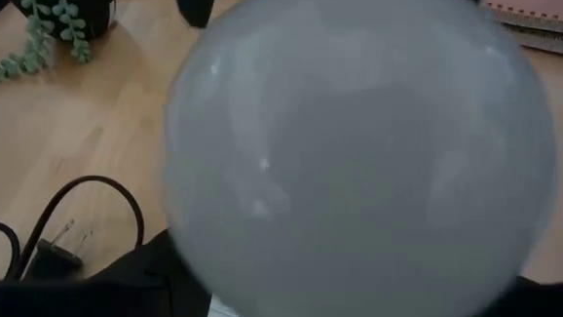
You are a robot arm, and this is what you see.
Vertically in the frame, which direction is the small plant near (29, 62) from the pink notebook near (522, 0): down or up?
Answer:
Down.
Is moving the gripper left a move toward the small plant near (29, 62)? Answer yes or no.
Answer:
Yes.
In the picture, would the pink notebook near (522, 0) be moved right or left to get to the small plant near (29, 62)?
Answer:
Left.
